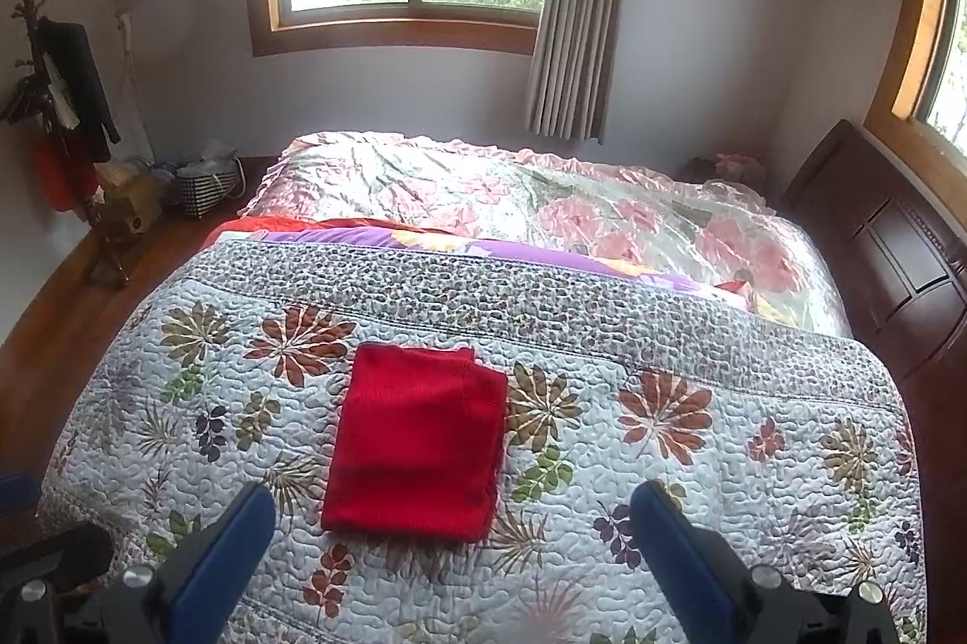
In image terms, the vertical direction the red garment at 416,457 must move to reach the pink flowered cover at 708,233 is up.
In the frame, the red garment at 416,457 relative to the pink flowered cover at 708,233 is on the left.
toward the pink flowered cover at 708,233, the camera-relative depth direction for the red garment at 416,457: farther
